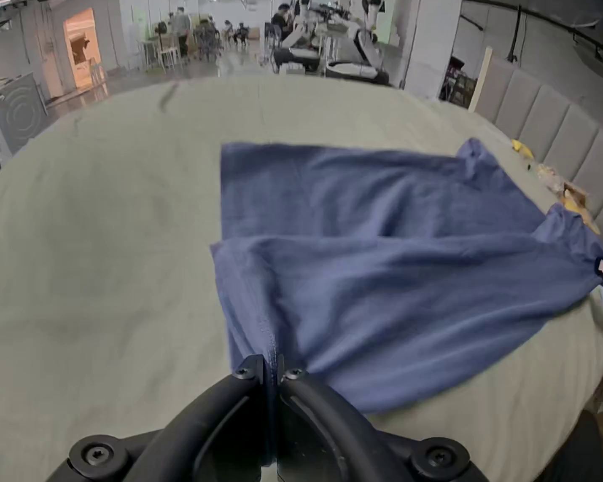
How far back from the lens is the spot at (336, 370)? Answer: 14 cm
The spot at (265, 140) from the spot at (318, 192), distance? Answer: 15 cm
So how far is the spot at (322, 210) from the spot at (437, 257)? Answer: 12 cm
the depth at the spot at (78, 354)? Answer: 12 cm
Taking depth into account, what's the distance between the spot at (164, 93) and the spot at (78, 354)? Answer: 73 cm
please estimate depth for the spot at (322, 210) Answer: 25 cm
